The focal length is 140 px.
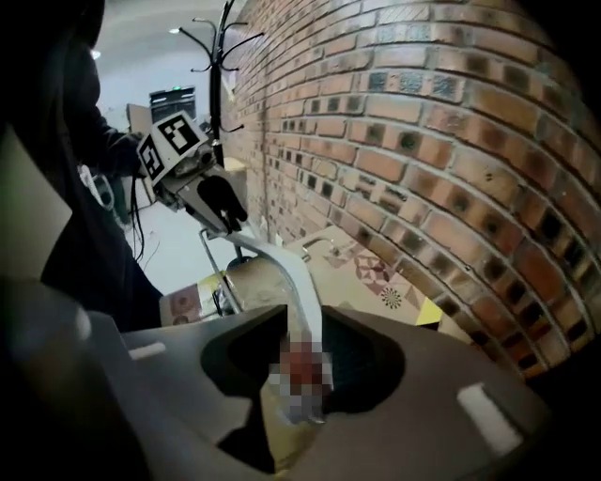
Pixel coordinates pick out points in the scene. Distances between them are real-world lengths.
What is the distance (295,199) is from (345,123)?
0.362m

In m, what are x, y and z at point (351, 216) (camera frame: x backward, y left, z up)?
(-0.379, -0.134, 0.056)

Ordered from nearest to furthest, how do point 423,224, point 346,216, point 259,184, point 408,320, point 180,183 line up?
point 180,183 < point 408,320 < point 423,224 < point 346,216 < point 259,184

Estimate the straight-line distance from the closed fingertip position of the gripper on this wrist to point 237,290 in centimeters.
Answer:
13.4

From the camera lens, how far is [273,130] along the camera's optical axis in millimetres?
573

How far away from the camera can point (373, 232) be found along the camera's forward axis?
1.097ft

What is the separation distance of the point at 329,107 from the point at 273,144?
0.384 metres

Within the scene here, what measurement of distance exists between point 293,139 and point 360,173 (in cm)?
32.4

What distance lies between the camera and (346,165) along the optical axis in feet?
1.105

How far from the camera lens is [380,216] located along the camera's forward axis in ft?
0.998

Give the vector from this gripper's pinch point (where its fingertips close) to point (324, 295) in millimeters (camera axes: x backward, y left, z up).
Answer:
(-110, -41, -40)

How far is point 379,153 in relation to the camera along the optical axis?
255 millimetres

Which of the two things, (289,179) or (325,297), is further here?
(289,179)

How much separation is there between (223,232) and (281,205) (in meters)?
0.560

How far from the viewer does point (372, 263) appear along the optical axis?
27.8 cm

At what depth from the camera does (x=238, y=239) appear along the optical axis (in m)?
0.263

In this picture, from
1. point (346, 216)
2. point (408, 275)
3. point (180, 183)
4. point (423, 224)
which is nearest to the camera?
point (180, 183)

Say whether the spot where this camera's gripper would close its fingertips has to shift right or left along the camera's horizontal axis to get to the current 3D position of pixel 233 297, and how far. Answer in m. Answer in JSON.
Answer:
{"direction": "left", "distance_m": 0.096}

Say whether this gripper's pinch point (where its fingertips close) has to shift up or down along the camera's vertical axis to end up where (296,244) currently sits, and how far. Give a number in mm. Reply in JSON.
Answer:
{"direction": "up", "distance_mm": 37}

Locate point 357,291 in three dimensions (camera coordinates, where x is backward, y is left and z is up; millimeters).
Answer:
(-226, -92, -93)

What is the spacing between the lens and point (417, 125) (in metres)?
0.172

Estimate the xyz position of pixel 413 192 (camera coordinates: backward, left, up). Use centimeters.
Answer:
(-22.6, -21.1, 8.6)

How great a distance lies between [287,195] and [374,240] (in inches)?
17.70

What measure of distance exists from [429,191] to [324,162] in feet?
0.959

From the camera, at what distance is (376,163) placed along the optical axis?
0.271m

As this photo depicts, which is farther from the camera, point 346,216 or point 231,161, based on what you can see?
point 231,161
